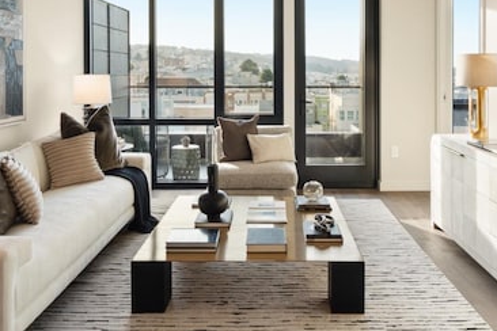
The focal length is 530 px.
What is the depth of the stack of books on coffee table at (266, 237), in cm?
292.6
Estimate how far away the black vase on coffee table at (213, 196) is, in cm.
334.6
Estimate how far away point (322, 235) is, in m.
3.064
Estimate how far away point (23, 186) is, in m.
2.990
